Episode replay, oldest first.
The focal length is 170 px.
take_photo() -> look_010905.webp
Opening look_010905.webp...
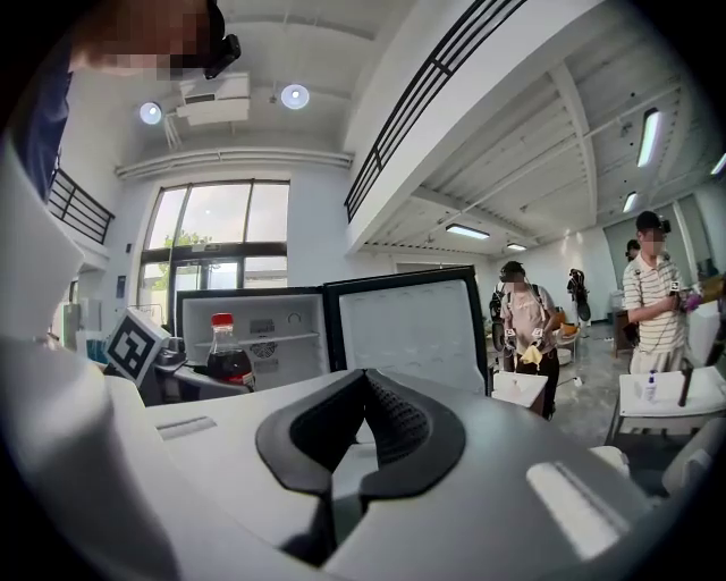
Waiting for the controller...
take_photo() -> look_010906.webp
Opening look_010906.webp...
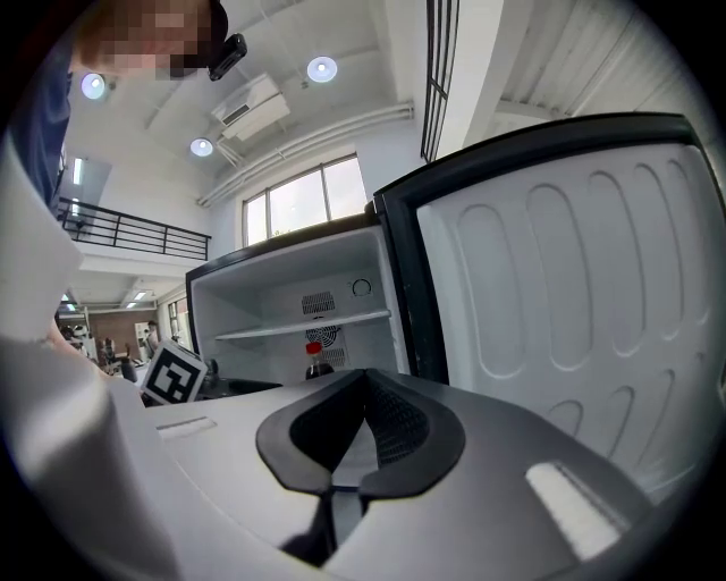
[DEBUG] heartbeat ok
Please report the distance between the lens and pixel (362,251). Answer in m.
0.285
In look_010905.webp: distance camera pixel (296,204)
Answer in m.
3.342
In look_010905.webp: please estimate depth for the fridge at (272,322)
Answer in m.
0.589
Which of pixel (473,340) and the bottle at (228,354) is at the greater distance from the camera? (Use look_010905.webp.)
pixel (473,340)
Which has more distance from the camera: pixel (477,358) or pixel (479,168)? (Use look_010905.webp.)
pixel (479,168)
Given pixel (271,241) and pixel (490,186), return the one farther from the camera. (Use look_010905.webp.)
pixel (271,241)
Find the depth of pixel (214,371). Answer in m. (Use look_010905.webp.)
0.160
